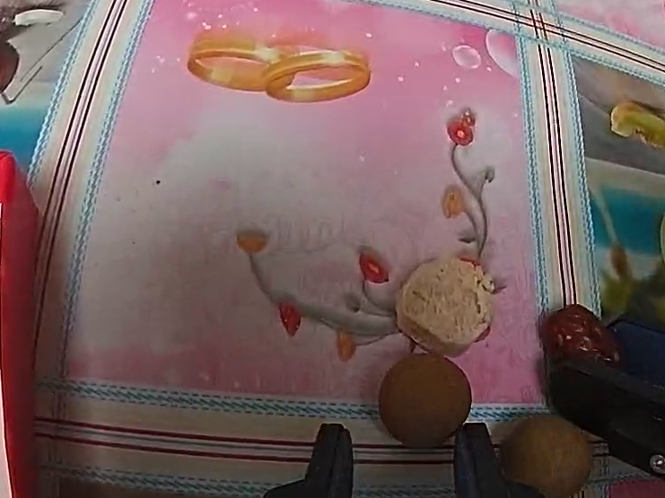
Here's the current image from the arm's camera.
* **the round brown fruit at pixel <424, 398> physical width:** 0.9 inches
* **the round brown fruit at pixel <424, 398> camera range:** 5.0 inches
